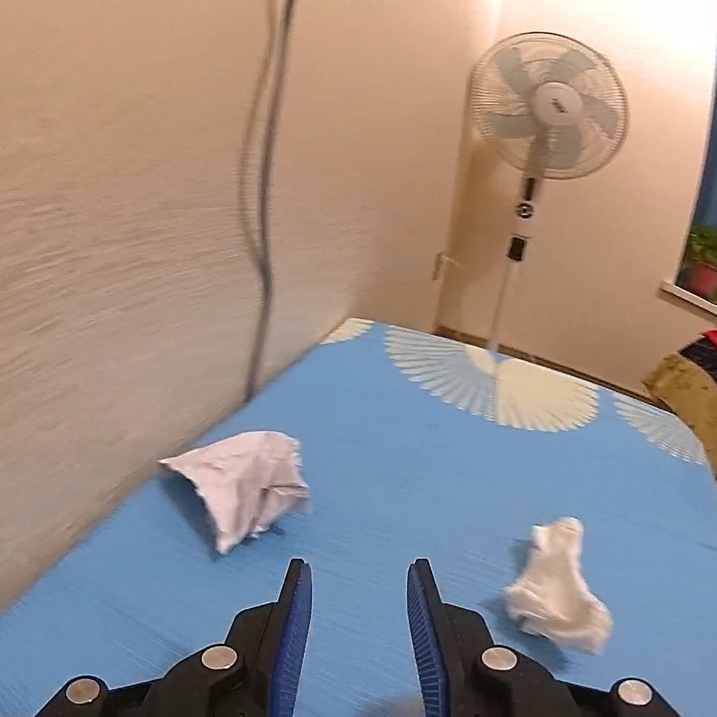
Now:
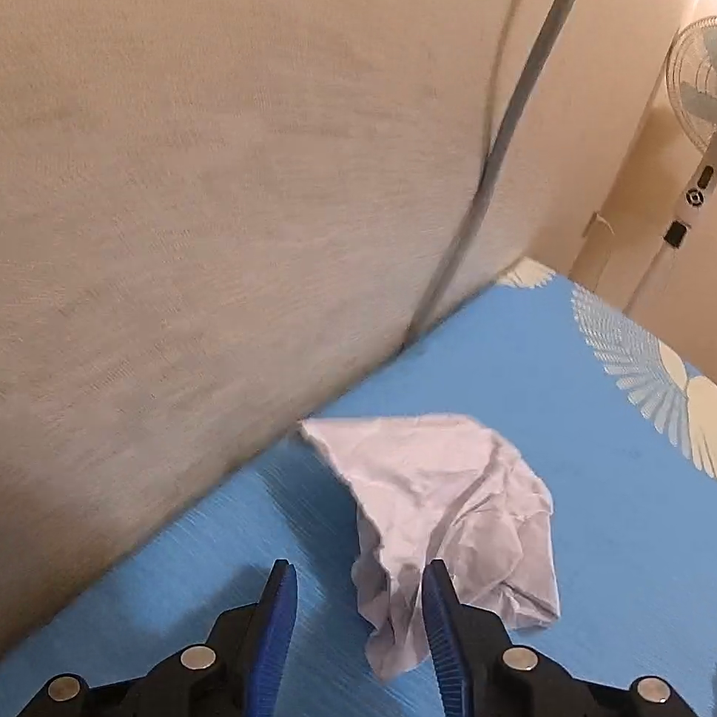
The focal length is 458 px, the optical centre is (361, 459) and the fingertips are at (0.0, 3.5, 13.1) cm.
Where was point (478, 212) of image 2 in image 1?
[269, 305]
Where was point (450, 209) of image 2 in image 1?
[245, 310]
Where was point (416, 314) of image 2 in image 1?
[248, 381]
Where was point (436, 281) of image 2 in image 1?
[254, 356]
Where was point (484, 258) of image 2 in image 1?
[299, 330]
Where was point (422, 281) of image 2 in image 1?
[242, 358]
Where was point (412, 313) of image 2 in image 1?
[244, 381]
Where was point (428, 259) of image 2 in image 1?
[240, 342]
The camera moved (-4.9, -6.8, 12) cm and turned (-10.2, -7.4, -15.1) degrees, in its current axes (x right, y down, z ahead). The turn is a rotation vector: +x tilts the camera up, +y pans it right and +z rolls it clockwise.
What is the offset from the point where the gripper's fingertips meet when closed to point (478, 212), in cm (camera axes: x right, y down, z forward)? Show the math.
Same point in image 1: (269, 305)
Lens distortion: too large to triangulate
Estimated depth ~ 21.0 cm
Right of the camera ~ 6.1 cm
Down from the camera ~ -13.0 cm
Offset = (right, down, depth) - fingertips = (6.1, -13.0, 21.0) - (0.0, 3.5, 13.1) = (6.1, -16.5, 7.9) cm
Between the fingers? no
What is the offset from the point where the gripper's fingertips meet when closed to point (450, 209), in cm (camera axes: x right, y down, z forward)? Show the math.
Same point in image 1: (245, 310)
Lens distortion: too large to triangulate
Estimated depth ~ 18.8 cm
Right of the camera ~ 4.2 cm
Down from the camera ~ -11.7 cm
Offset = (right, down, depth) - fingertips = (4.2, -11.7, 18.8) - (0.0, 3.5, 13.1) = (4.2, -15.2, 5.7) cm
Between the fingers? no
